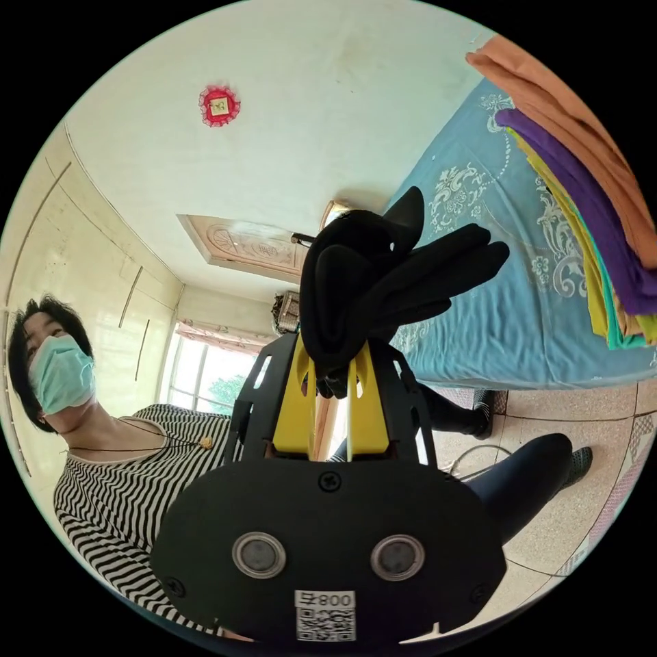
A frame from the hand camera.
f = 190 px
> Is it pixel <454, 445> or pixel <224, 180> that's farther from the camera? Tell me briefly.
Pixel <224, 180> lies farther out.
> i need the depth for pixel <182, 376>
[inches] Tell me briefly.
131.0 in or so.
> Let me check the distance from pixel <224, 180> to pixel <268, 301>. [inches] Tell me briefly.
Approximately 105.3 in.
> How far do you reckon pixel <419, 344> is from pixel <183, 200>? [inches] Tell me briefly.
Roughly 83.4 in in a straight line.
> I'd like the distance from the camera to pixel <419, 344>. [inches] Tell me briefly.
The depth is 22.9 in.
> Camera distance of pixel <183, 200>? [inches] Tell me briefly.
About 46.2 in from the camera.
